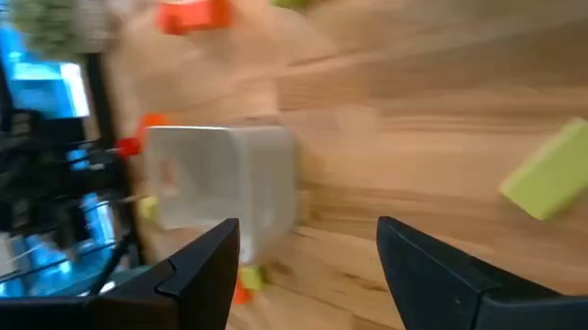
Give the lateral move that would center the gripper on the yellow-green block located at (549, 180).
right 16.3 centimeters
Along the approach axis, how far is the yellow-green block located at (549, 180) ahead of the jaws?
~9.4 centimeters
